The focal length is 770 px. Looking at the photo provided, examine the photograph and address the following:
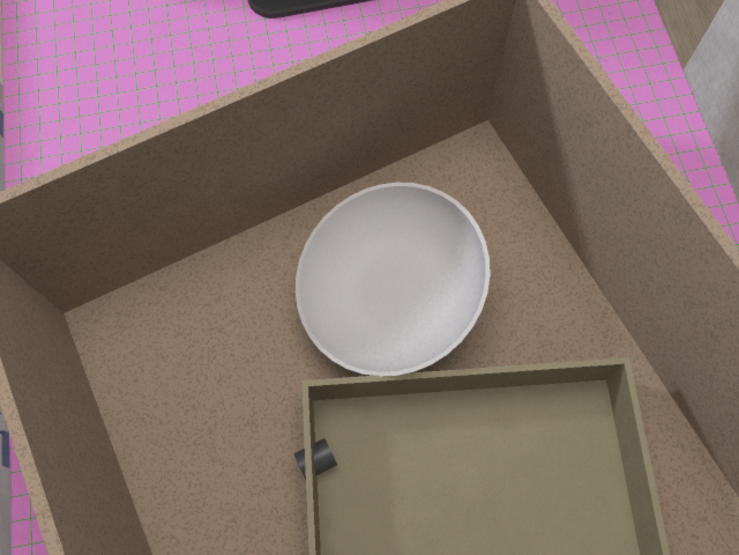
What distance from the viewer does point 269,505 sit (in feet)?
1.801

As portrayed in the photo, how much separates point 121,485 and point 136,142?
24.4 cm

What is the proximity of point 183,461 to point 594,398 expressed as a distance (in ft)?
1.000

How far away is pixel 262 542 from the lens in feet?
1.771

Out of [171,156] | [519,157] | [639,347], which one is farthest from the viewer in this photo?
[519,157]

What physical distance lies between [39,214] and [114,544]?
0.688 feet

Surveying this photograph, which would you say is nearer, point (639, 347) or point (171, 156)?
point (171, 156)

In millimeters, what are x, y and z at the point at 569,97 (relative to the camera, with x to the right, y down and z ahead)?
(133, -119, 518)

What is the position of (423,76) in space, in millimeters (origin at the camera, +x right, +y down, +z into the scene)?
(38, -144, 555)

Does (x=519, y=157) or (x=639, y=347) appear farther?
(x=519, y=157)

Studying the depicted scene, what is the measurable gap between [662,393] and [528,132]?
219 millimetres

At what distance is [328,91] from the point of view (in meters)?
0.515

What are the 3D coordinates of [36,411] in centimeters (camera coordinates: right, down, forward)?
(-19.1, 7.7, 43.6)

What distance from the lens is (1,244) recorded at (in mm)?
489

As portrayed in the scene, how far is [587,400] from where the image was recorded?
1.873 ft

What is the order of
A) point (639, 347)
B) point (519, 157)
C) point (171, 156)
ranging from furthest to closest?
point (519, 157) > point (639, 347) > point (171, 156)

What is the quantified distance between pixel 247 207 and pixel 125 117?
167 mm

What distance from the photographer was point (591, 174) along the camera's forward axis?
0.537 m

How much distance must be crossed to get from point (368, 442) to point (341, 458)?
2.3 centimetres

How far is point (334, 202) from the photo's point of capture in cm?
63.7

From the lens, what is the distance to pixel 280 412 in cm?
57.3

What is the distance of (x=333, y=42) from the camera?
2.295ft
